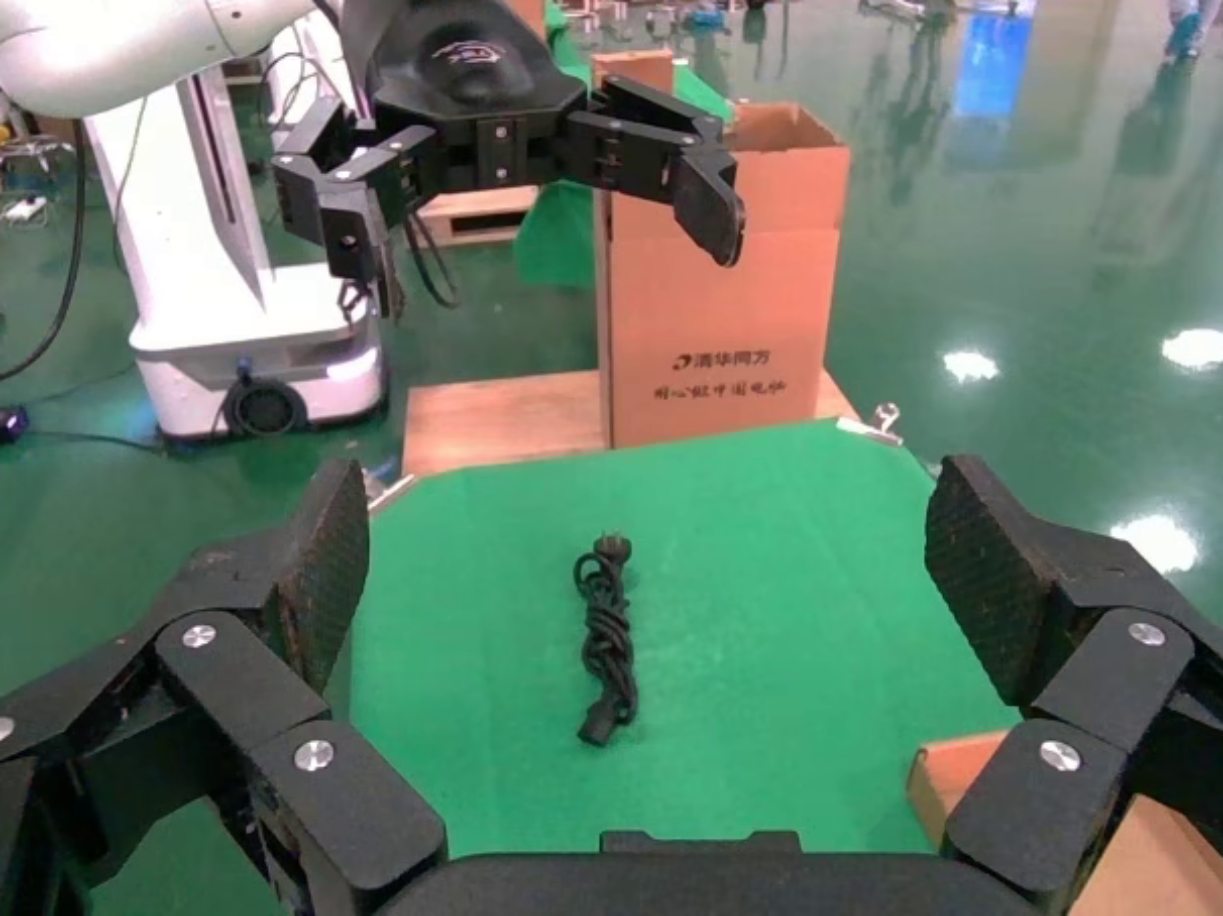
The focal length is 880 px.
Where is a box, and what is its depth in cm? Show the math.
Position in the image: (713, 331)
Opposite edges: (600, 279), (834, 269)
Apparent size = √((834 − 600)² + (279 − 269)²) = 234 px
True size ≈ 38.5 cm
Depth = focal length × true size / apparent size = 880 × 38.5 / 234 = 144.8 cm
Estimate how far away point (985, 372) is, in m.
2.142
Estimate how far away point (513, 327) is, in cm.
248.1
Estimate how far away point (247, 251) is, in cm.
199.9
